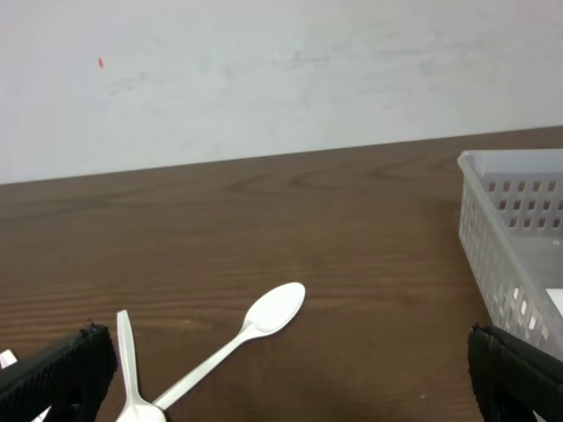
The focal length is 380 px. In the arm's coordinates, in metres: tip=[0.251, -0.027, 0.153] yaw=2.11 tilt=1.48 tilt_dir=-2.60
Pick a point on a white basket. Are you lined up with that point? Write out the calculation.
White basket: pixel (558, 232)
Going straight down, the gripper lands: below the picture
Offset right in the picture ≈ 0.263 m
Offset up in the picture ≈ 0.247 m
Picture right, in the arm's axes = (cos(yaw), sin(yaw)) = (cos(2.11), sin(2.11)) = (-0.513, 0.858)
Picture up, in the arm's axes = (-sin(yaw), cos(yaw)) = (-0.858, -0.513)
Move = offset right × picture right + offset up × picture up = 0.263 × (-0.513, 0.858) + 0.247 × (-0.858, -0.513) = (-0.347, 0.099) m
Target = tip + move = (0.251, -0.027) + (-0.347, 0.099) = (-0.096, 0.072) m
Length of the move = √((-0.347)² + 0.099²) = 0.361 m
Lined up (within 0.02 m)? 0.361 ≥ 0.02, so no
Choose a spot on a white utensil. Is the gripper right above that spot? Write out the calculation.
White utensil: pixel (272, 312)
Going straight down, the gripper lands: below the picture
Offset right in the picture ≈ -0.021 m
Offset up in the picture ≈ 0.164 m
Picture right, in the arm's axes = (cos(yaw), sin(yaw)) = (cos(2.11), sin(2.11)) = (-0.513, 0.858)
Picture up, in the arm's axes = (-sin(yaw), cos(yaw)) = (-0.858, -0.513)
Move = offset right × picture right + offset up × picture up = -0.021 × (-0.513, 0.858) + 0.164 × (-0.858, -0.513) = (-0.130, -0.102) m
Target = tip + move = (0.251, -0.027) + (-0.130, -0.102) = (0.121, -0.129) m
Length of the move = √((-0.130)² + (-0.102)²) = 0.165 m
Lined up (within 0.02 m)? 0.165 ≥ 0.02, so no
